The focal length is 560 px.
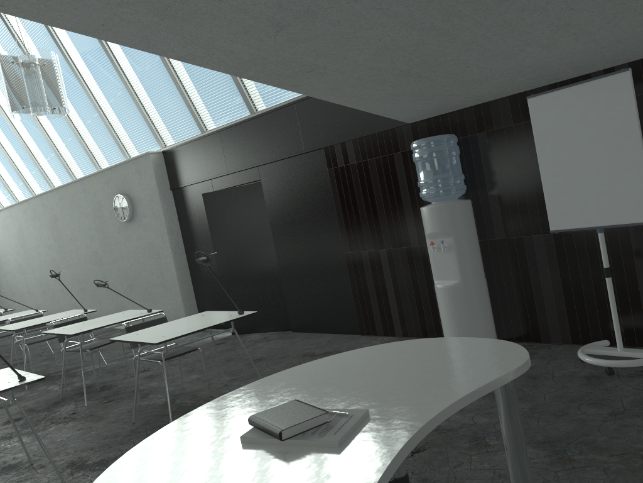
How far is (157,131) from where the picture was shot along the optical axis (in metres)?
7.64

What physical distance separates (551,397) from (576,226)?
1.16 meters

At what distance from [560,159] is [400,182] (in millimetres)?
1628

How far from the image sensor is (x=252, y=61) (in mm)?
3399

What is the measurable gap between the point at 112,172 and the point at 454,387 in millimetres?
7717

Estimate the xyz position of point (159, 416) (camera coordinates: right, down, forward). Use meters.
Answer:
(-1.25, 1.34, 4.29)

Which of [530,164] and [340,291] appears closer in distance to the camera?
[530,164]

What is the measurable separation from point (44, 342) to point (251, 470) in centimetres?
884

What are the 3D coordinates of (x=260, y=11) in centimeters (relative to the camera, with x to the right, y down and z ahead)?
(-30, -115, 278)

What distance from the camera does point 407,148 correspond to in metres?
5.04

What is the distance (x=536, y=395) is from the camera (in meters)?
3.47

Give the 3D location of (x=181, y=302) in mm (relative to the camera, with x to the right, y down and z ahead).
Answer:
(-1948, 841, 7730)

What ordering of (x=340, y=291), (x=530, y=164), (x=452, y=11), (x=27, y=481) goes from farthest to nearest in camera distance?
(x=340, y=291), (x=530, y=164), (x=27, y=481), (x=452, y=11)

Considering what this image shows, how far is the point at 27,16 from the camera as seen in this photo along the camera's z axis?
269 centimetres

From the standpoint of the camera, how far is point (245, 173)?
6.65 metres

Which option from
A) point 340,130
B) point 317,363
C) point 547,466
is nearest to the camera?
point 317,363

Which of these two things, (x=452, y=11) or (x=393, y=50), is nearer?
(x=452, y=11)

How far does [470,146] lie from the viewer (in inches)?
182

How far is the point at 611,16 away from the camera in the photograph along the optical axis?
305cm

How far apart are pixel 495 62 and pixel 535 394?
214 centimetres

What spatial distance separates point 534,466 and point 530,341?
2077 millimetres

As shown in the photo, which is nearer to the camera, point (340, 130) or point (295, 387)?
point (295, 387)

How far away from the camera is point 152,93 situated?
7286 millimetres
